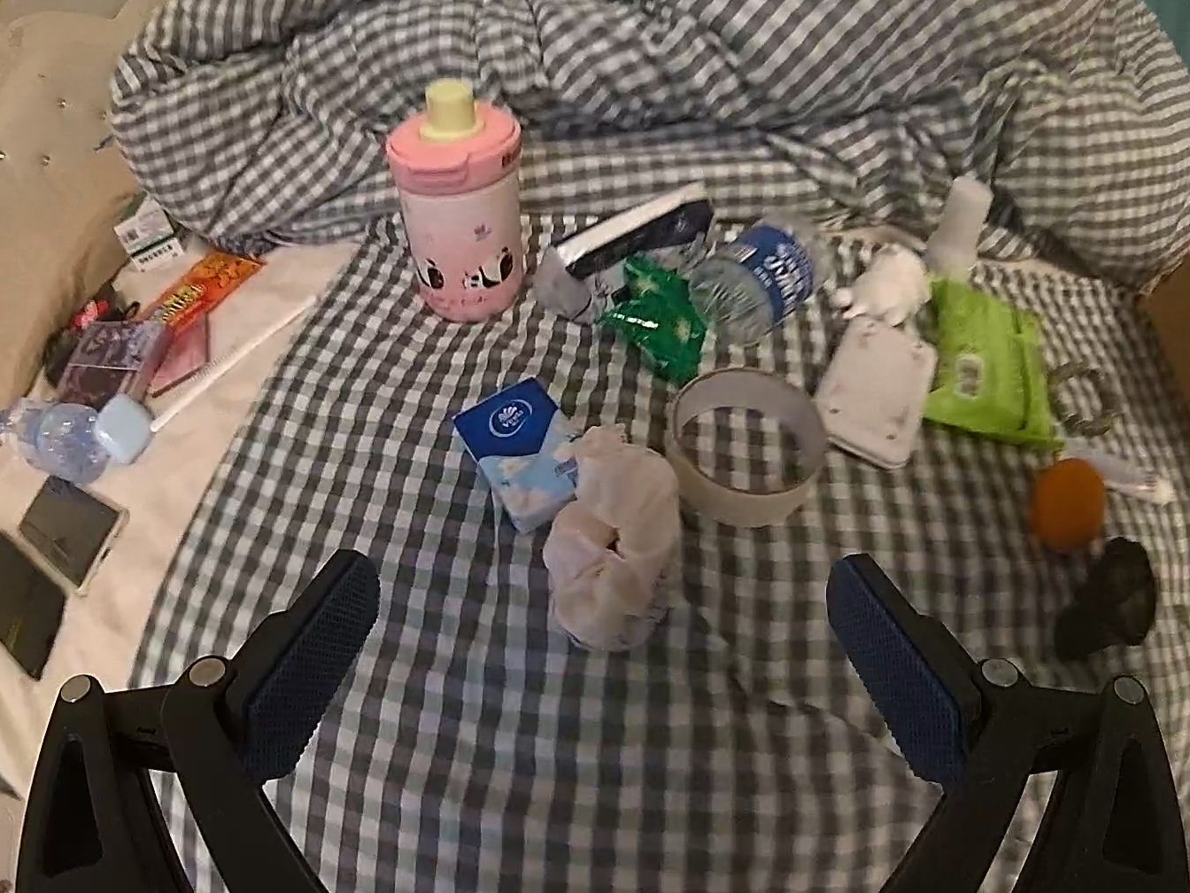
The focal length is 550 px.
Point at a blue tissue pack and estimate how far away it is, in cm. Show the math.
Pixel: (516, 436)
Opposite edges: (486, 478), (573, 427)
Apparent size = √((573 - 486)² + (478 - 427)²) = 101 px
Real size ≈ 5.1 cm
Distance from the camera = focal length · real size / apparent size = 550 · 5.1 / 101 = 27.8 cm
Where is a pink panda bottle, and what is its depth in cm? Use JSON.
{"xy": [452, 156], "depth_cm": 27.8}
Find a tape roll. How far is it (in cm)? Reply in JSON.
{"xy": [743, 388], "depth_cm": 30.0}
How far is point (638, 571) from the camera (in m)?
0.221
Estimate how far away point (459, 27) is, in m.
0.346
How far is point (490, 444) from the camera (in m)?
0.274
